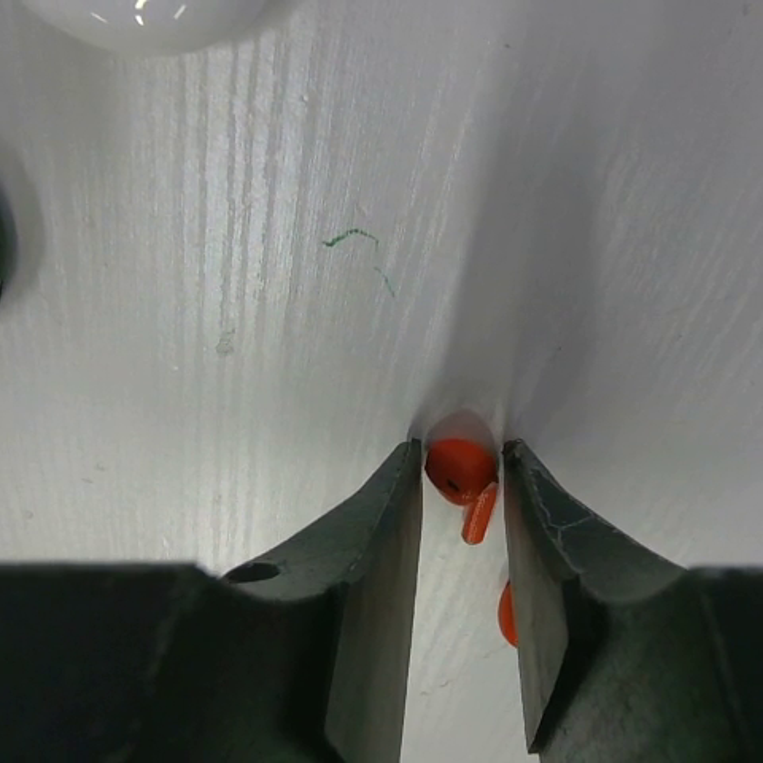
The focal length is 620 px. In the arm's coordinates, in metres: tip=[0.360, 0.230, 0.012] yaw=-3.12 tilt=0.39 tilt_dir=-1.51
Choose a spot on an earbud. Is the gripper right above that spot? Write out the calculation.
Earbud: pixel (132, 27)
Where the gripper would land: (462, 453)
Gap right in the picture ≈ -0.055 m
Gap up in the picture ≈ 0.089 m
Picture right, in the arm's axes = (cos(yaw), sin(yaw)) = (cos(-3.12), sin(-3.12)) = (-1.000, -0.022)
Picture up, in the arm's axes = (-sin(yaw), cos(yaw)) = (0.022, -1.000)
Move = gap right · picture right + gap up · picture up = -0.055 · (-1.000, -0.022) + 0.089 · (0.022, -1.000) = (0.057, -0.088) m
New position = tip + move = (0.360, 0.230) + (0.057, -0.088) = (0.417, 0.142) m
Distance to move = √(0.057² + (-0.088)²) = 0.105 m
Lined up (within 0.02 m)? 0.105 ≥ 0.02, so no
